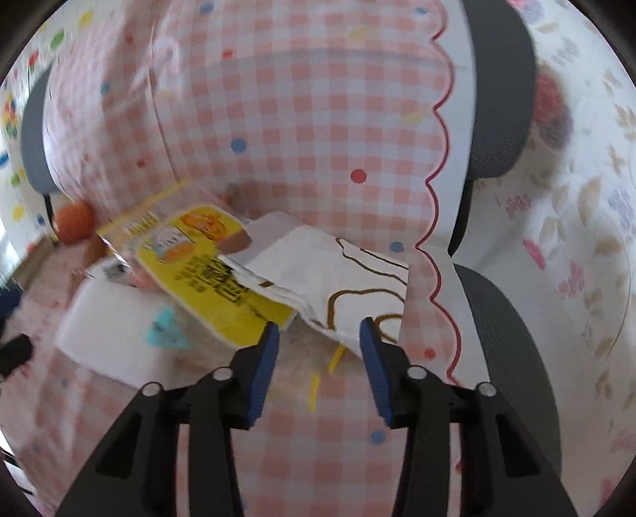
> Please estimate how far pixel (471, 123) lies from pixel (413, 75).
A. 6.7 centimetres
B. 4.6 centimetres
A.
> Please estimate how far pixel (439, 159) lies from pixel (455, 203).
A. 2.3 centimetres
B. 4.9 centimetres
B.
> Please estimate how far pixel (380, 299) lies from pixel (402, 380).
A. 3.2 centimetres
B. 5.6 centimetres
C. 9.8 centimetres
C.
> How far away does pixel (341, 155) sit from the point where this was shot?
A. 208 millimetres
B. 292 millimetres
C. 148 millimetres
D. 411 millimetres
A.
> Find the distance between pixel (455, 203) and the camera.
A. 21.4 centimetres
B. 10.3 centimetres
A.
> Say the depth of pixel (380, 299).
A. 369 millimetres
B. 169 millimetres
B.
